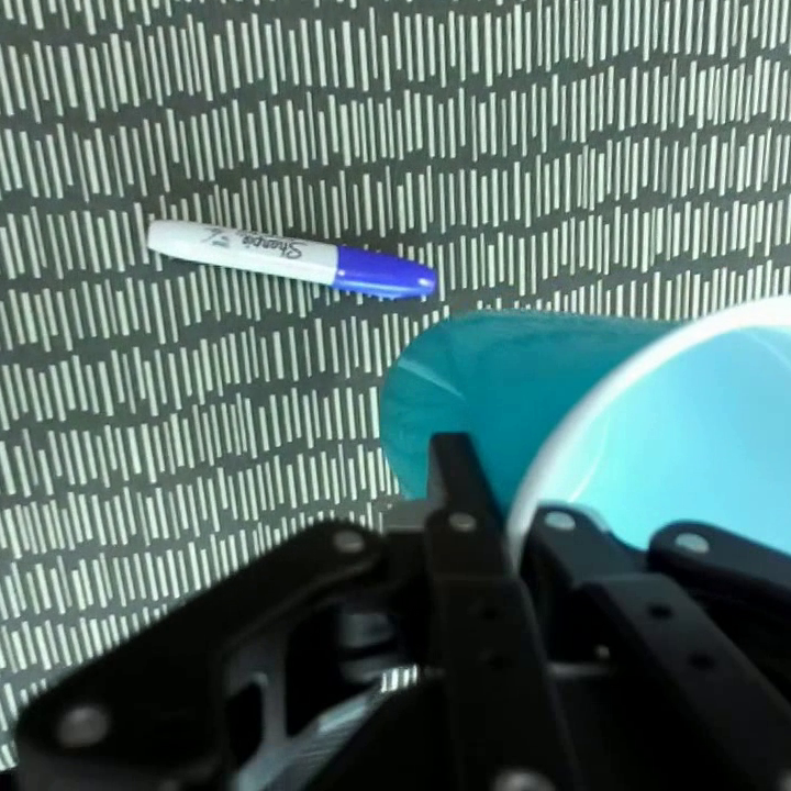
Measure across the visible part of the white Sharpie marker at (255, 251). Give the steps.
True size ~ 13.6 cm
Opposite edges: (148, 230), (434, 286)
Size in pixels = sqrt((434 - 148)**2 + (286 - 230)**2) = 291 px
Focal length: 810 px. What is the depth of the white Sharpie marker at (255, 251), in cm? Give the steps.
Depth = focal length * true size / size in pixels = 810 * 13.6 / 291 = 37.9 cm
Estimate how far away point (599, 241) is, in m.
0.413
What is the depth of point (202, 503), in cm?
41.0
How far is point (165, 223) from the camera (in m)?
0.355
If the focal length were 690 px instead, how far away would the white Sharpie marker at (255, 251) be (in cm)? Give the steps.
Depth = focal length * true size / size in pixels = 690 * 13.6 / 291 = 32.2 cm
